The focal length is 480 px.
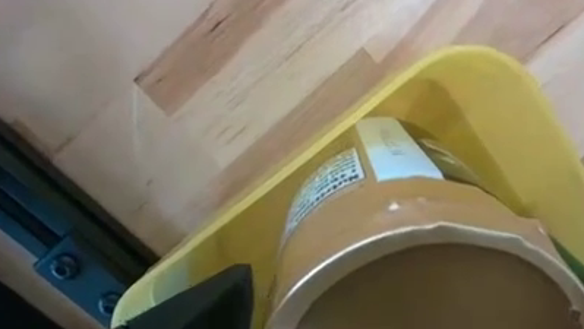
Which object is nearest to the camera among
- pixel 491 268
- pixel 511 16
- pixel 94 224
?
pixel 491 268

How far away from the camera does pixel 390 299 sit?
0.256 ft

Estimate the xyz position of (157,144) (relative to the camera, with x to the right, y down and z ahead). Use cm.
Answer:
(-5.0, -0.7, 19.0)

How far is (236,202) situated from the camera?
0.627 feet

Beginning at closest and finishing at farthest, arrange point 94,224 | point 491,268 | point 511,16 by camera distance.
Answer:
1. point 491,268
2. point 511,16
3. point 94,224

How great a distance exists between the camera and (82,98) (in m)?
0.187

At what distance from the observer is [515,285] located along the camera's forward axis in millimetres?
75

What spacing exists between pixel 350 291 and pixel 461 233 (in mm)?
21

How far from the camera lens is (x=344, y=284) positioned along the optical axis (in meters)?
0.077

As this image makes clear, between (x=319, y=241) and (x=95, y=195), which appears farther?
(x=95, y=195)

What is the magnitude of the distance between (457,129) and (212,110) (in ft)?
0.301

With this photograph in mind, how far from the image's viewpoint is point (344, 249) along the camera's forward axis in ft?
0.245

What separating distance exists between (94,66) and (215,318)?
0.421 feet

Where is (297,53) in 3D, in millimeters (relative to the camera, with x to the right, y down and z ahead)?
(3, -40, 175)

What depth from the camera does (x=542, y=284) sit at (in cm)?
7.4

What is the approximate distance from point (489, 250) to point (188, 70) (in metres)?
0.135

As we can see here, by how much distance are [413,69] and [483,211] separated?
0.097m

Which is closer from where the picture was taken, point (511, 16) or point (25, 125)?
point (511, 16)

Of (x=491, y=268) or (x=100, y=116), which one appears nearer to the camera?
(x=491, y=268)

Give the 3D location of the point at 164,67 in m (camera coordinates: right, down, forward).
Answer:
(-0.045, -0.034, 0.181)

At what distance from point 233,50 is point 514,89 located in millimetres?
103

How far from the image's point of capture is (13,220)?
176 mm

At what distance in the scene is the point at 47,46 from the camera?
183 mm
